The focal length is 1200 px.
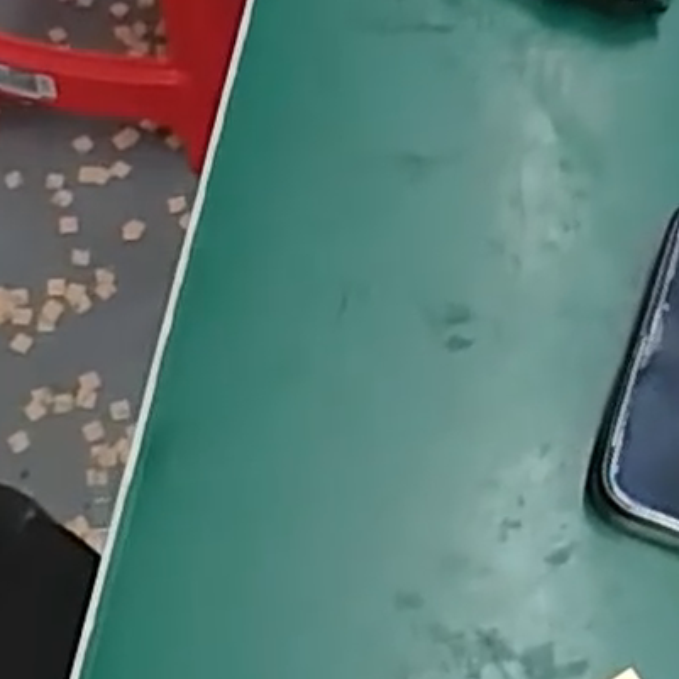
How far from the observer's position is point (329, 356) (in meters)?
0.265

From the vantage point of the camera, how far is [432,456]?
257 mm

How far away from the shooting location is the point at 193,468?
25.3cm

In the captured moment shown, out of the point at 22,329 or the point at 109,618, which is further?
the point at 22,329

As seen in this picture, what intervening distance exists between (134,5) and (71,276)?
30.6 centimetres

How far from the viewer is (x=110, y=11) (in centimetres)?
118.4

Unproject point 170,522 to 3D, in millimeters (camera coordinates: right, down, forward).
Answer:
(-35, 37, 249)

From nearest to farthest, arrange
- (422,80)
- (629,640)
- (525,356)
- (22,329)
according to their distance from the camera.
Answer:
(629,640) < (525,356) < (422,80) < (22,329)

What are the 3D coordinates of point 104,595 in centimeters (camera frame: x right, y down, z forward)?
(-4.7, 5.1, 24.3)

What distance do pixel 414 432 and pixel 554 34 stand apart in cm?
11.4

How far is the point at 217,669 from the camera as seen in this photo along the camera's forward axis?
238 millimetres

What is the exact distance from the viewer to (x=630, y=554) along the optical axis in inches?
9.70

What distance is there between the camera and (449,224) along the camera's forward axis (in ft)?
0.916

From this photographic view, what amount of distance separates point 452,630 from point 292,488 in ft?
0.144

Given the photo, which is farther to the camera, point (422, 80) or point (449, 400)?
point (422, 80)

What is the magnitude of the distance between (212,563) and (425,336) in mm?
68

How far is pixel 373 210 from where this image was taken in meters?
0.281

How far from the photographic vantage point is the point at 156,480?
252mm

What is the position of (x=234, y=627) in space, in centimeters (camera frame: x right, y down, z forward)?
(-2.1, 5.7, 24.1)

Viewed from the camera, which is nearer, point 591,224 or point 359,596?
point 359,596

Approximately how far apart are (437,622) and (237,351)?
7.2 centimetres

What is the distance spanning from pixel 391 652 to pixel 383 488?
1.33 inches

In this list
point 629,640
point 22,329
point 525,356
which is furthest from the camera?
point 22,329
